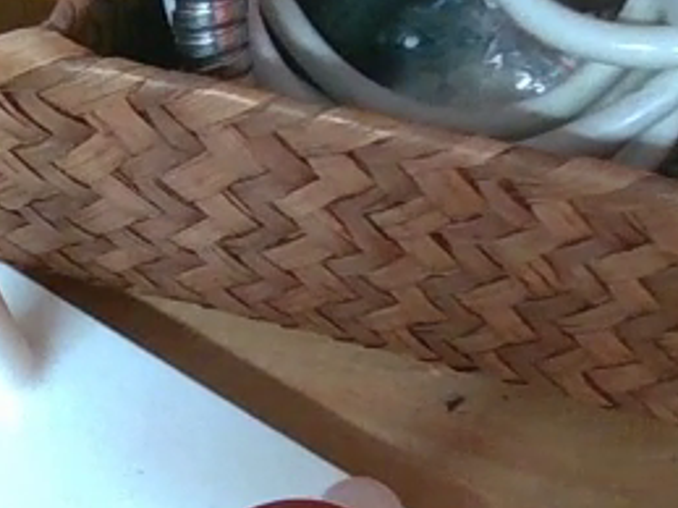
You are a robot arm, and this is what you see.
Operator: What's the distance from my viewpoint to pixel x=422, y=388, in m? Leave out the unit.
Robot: 0.235
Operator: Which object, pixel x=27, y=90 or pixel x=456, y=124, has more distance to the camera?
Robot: pixel x=456, y=124
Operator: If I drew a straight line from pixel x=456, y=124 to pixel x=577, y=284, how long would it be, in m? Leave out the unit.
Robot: 0.039
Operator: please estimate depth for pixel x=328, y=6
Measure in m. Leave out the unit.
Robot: 0.216
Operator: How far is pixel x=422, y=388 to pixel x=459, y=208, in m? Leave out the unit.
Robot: 0.074
